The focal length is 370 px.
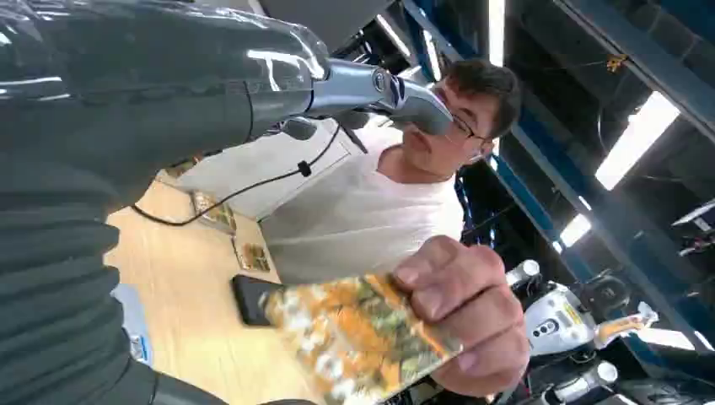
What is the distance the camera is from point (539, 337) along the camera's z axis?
5.704 feet

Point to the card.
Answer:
(357,338)
